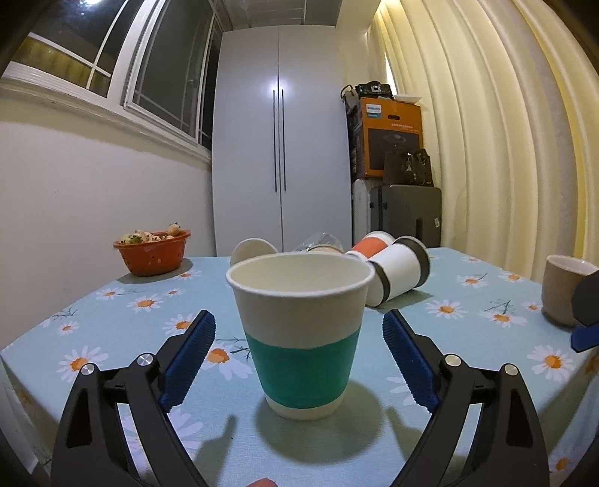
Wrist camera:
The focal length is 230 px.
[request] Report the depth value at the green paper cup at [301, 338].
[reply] 3.6 inches
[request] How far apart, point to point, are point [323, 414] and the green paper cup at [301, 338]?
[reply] 2.6 inches
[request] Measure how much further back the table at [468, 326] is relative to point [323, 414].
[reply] 3.0 inches
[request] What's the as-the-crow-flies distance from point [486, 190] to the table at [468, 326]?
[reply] 38.4 inches
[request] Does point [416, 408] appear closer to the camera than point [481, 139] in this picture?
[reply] Yep
